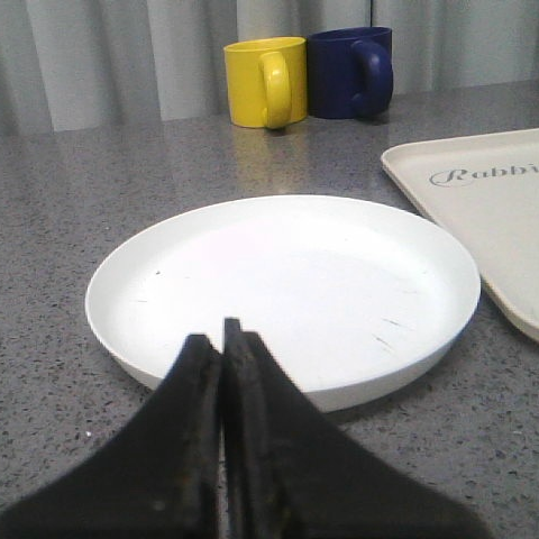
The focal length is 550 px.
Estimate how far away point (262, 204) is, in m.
0.356
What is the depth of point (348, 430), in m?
0.198
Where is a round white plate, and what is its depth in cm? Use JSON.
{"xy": [286, 286], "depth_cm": 28.9}
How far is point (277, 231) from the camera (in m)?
0.345
